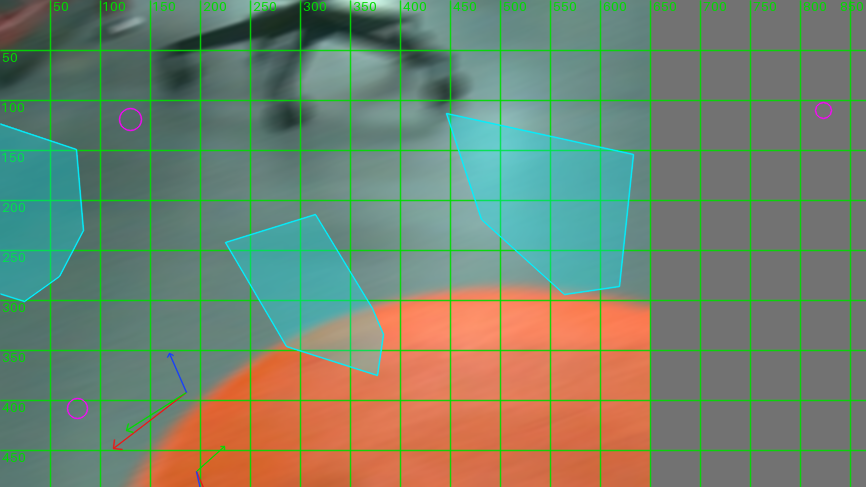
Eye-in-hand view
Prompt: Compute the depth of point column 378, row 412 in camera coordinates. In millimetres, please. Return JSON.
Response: {"estimate_mm": 82}

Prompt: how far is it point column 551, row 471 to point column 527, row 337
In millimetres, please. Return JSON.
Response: {"estimate_mm": 14}

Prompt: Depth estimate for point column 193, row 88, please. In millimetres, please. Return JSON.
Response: {"estimate_mm": 2235}

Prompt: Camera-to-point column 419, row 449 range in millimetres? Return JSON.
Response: {"estimate_mm": 78}

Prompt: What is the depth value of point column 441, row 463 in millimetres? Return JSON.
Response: {"estimate_mm": 77}

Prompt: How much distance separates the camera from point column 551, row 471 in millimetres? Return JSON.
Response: {"estimate_mm": 74}

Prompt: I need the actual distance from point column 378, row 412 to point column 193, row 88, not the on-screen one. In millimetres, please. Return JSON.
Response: {"estimate_mm": 2202}

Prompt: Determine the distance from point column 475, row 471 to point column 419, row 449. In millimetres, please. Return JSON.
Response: {"estimate_mm": 5}

